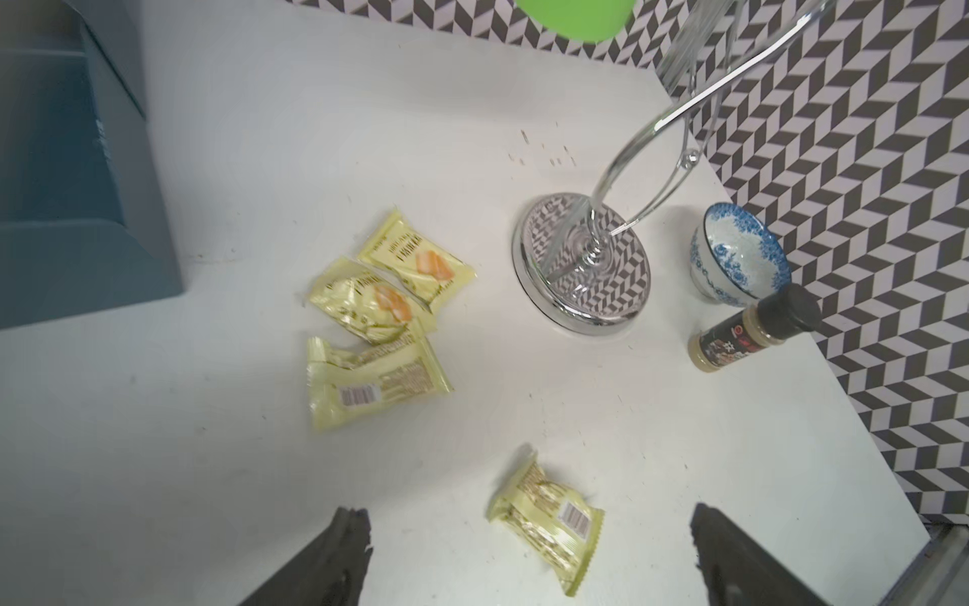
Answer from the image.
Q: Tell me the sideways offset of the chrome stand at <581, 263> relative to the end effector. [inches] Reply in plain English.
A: In the left-right direction, the chrome stand at <581, 263> is displaced from the claw by 2.8 inches to the right.
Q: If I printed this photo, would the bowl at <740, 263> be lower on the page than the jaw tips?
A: Nope.
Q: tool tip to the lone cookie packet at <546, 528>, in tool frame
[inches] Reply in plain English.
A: In the tool frame, the lone cookie packet at <546, 528> is offset from the fingertips by 1.0 inches to the right, 5.2 inches down and 3.2 inches forward.
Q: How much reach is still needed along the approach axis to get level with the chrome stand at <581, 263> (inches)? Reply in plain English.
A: For the fingertips to be even with the chrome stand at <581, 263>, the arm must advance 10.0 inches.
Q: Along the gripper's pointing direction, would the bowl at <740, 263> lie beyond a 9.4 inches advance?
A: Yep
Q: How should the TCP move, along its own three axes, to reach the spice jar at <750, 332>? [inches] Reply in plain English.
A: The fingertips will meet the spice jar at <750, 332> after a gripper-frame move of 8.5 inches to the right, 2.2 inches down and 8.0 inches forward.
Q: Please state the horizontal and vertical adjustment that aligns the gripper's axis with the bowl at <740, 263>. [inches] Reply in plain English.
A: The alignment correction needed for the bowl at <740, 263> in the gripper's frame is 10.6 inches to the right and 1.4 inches down.
